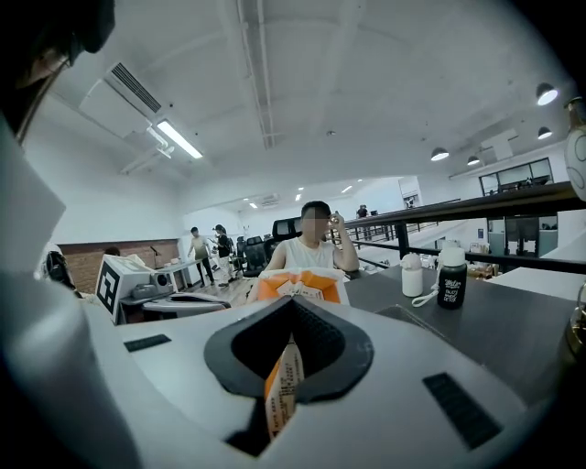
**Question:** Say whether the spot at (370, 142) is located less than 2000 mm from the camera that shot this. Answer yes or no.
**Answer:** No.

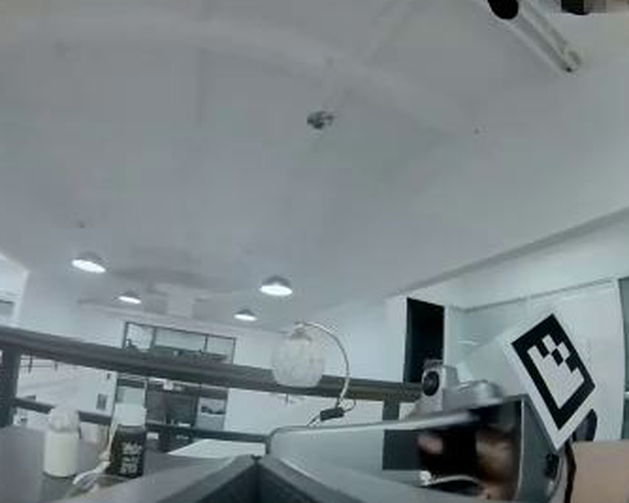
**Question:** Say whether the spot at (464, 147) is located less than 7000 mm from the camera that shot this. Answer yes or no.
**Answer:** Yes.

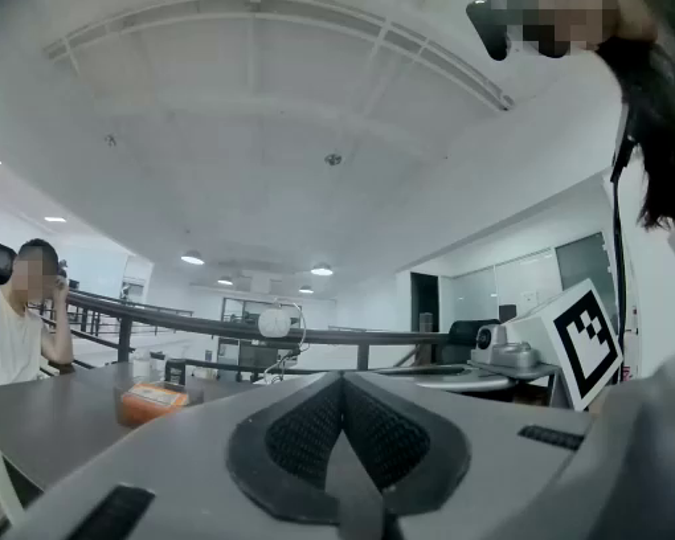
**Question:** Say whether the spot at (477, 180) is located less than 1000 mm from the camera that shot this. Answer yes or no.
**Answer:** No.

